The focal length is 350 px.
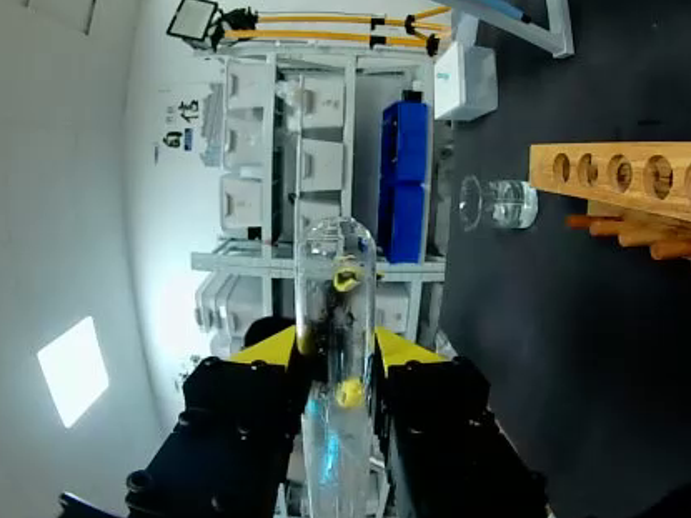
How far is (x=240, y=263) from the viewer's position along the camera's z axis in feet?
6.205

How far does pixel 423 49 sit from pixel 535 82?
1.560 metres

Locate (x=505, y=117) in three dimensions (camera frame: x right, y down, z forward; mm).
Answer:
(231, -194, 434)

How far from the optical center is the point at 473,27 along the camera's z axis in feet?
1.419

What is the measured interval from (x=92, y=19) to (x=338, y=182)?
197.5 centimetres

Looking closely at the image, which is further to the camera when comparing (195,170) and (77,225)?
(195,170)

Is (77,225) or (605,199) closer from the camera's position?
(605,199)

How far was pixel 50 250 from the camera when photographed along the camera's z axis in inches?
60.45

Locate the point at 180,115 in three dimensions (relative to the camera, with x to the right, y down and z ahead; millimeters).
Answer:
(-1180, -981, 2148)

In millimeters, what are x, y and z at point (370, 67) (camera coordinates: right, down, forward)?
(164, -1198, 1978)

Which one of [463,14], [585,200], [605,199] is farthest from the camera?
[463,14]

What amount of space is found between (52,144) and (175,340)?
1.811 m

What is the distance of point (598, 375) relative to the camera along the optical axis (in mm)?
249

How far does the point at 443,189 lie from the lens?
211.7 cm

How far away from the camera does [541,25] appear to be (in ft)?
0.976

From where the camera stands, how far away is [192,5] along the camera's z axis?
128.1 centimetres

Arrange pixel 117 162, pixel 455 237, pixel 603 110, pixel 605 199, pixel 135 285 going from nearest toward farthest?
1. pixel 605 199
2. pixel 603 110
3. pixel 455 237
4. pixel 117 162
5. pixel 135 285

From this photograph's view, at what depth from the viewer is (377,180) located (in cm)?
231.6

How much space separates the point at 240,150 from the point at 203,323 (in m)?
1.055

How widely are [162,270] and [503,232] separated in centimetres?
259.1

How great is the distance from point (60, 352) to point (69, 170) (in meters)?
1.130

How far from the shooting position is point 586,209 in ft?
0.910

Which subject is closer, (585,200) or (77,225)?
(585,200)
